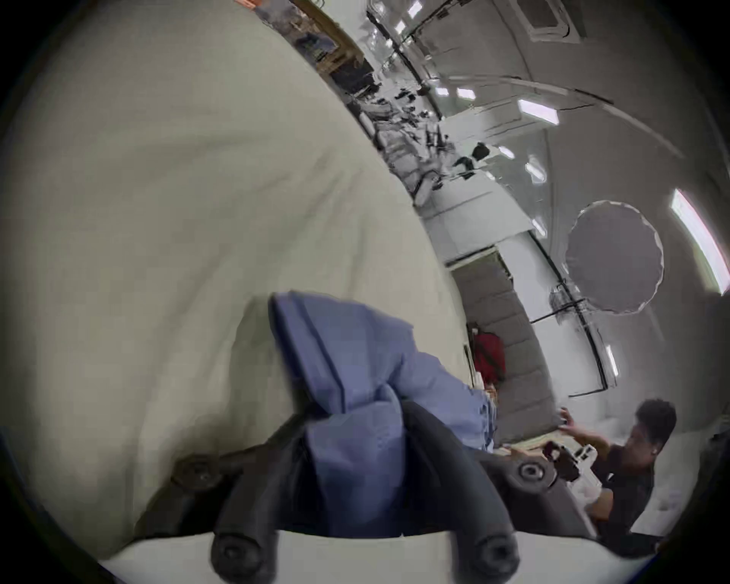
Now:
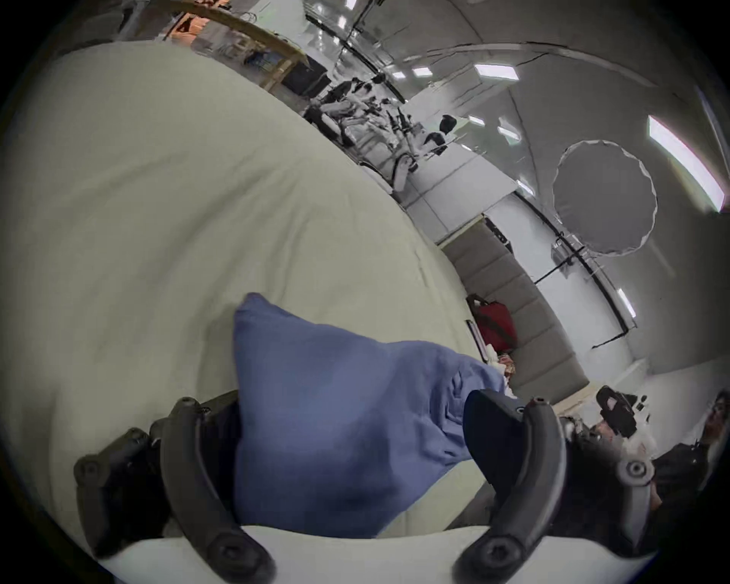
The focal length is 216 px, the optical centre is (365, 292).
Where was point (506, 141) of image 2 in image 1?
[530, 179]
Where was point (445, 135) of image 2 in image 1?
[475, 161]
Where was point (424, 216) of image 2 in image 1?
[437, 234]
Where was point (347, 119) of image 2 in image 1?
[383, 123]
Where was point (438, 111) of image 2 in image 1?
[472, 136]
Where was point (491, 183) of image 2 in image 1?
[508, 217]
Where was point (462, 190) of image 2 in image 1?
[479, 217]
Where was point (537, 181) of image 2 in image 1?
[551, 226]
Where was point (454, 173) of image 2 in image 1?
[475, 199]
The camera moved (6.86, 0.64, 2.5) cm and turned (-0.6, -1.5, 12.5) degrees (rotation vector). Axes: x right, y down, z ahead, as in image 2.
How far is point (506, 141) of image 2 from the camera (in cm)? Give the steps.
Match in image 1: (530, 179)
Lens distortion: too large to triangulate
Depth by eye ≈ 563.7 cm
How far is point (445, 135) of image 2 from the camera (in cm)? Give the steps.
Match in image 1: (475, 161)
Lens distortion: too large to triangulate
Depth by eye ≈ 198.8 cm
